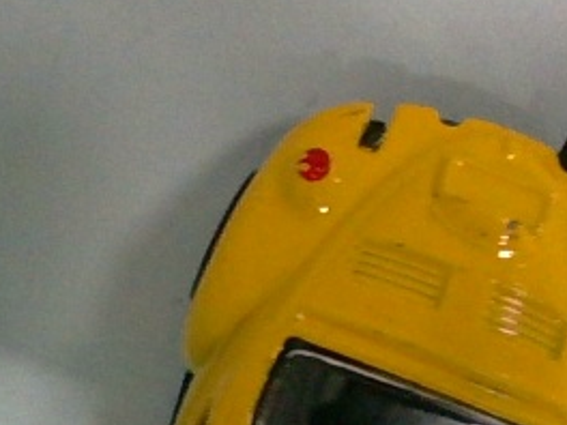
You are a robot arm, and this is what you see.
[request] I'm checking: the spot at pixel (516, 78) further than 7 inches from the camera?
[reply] Nope
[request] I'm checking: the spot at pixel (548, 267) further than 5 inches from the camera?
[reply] Nope
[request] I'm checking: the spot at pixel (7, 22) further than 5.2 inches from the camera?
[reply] Nope
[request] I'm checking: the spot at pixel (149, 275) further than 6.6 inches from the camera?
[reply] Nope
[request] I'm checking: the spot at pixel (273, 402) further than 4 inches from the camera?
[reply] Nope
